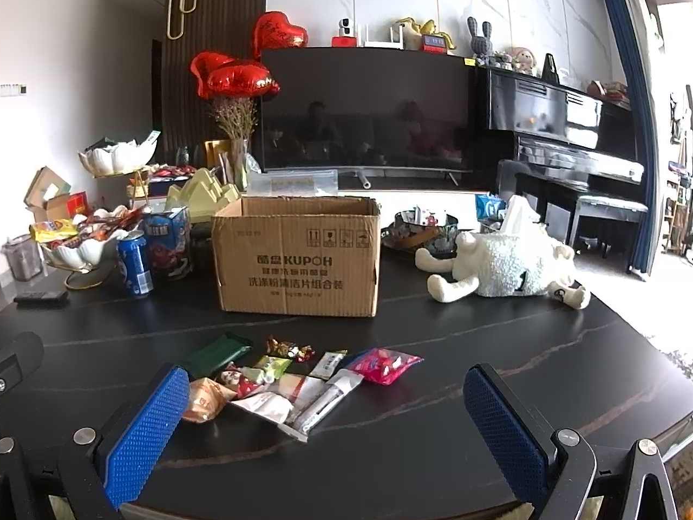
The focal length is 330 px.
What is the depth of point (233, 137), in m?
1.714
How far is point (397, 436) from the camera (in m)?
0.286
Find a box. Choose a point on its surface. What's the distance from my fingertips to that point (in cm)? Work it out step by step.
Where the fingertips would meet: at (329, 356), depth ≈ 12.9 cm
Box: at (298, 255), depth ≈ 44.4 cm
Forward = object depth - fingertip depth = 44.4 - 12.9 = 31.5 cm
Right of the fingertips ≈ -4.0 cm
Down from the fingertips ≈ -4.8 cm
Distance = √(forward² + right² + down²) = √(31.5² + (-4.0)² + (-4.8)²) = 32.1 cm
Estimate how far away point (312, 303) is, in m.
0.473
